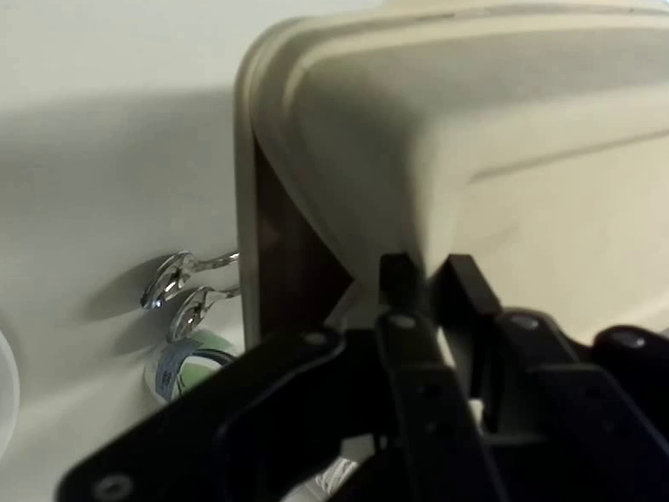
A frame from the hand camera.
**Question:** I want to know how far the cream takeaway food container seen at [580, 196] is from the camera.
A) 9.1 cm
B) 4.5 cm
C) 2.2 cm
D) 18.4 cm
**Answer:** D

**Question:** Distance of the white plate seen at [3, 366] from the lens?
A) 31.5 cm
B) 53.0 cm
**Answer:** A

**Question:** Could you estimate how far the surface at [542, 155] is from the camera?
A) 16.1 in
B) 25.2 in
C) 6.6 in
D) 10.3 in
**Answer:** C

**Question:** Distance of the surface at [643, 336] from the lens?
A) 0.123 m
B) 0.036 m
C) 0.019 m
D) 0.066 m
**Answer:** A

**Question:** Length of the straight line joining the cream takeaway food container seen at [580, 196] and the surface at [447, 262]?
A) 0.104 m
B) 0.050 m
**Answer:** B

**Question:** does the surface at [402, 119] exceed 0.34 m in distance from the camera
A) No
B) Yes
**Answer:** A

